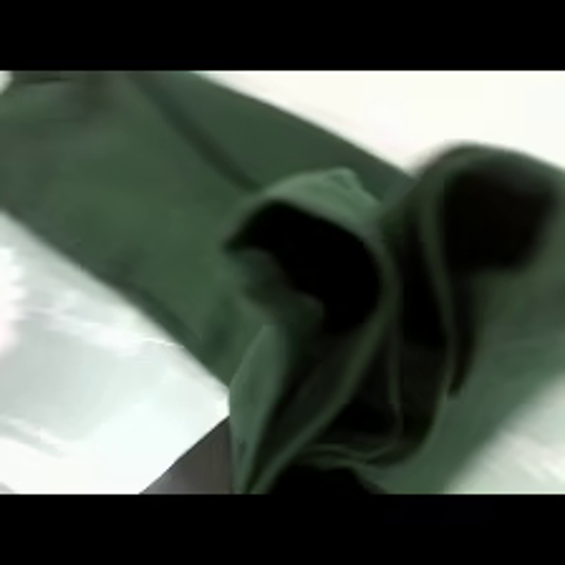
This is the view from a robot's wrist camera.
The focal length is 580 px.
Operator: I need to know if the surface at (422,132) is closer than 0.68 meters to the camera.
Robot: yes
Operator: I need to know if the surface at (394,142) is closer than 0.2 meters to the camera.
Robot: no
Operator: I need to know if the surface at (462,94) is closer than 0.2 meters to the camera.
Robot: no
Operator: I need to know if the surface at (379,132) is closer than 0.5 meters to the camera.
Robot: yes
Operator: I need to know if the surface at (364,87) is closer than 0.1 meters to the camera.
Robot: no
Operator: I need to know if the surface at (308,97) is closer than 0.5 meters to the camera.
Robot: yes
